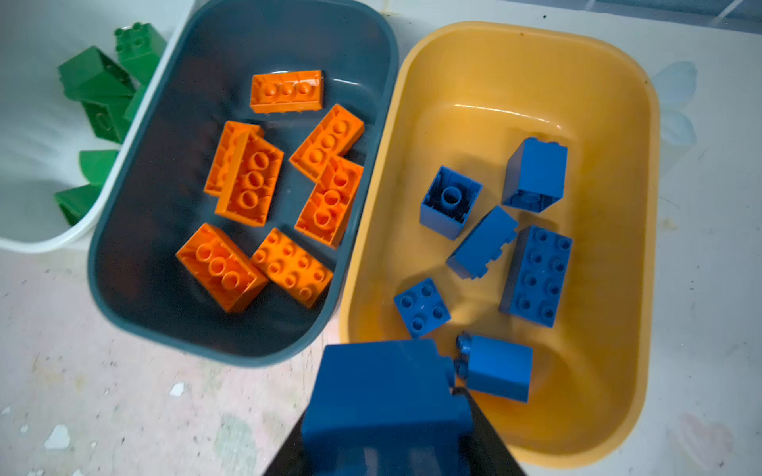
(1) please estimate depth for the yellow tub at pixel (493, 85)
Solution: 9 inches
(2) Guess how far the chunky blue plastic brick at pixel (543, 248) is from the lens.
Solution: 8 inches
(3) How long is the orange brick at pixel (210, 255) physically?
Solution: 3 inches
